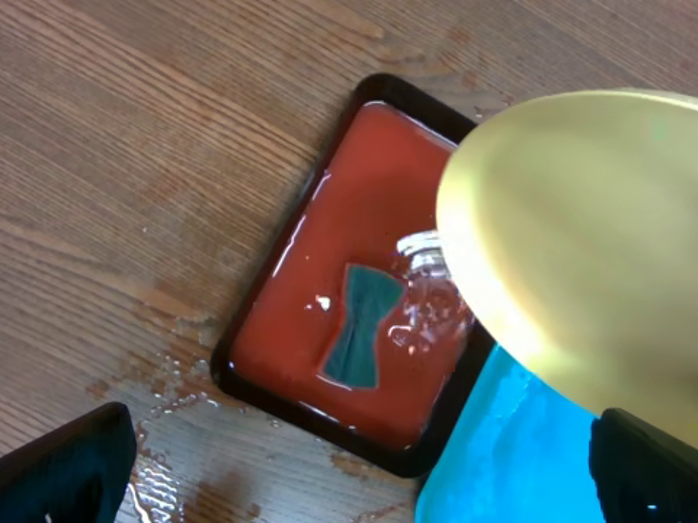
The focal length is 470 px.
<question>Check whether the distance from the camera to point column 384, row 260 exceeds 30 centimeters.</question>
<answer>yes</answer>
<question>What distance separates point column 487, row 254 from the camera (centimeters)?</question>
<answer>about 24.0 centimeters</answer>
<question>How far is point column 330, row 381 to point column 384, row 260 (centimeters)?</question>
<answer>about 10.8 centimeters</answer>
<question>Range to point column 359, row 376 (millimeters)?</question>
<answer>about 387 millimeters</answer>
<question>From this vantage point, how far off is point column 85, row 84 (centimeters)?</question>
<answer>about 37.7 centimeters</answer>
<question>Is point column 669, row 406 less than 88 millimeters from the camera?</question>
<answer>no</answer>
